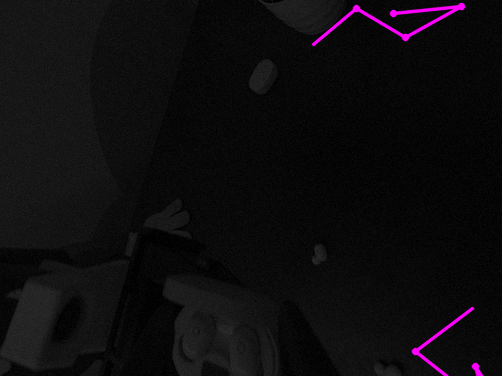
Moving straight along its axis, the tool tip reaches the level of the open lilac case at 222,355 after 0.9 inches.
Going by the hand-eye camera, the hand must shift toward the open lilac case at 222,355 down.
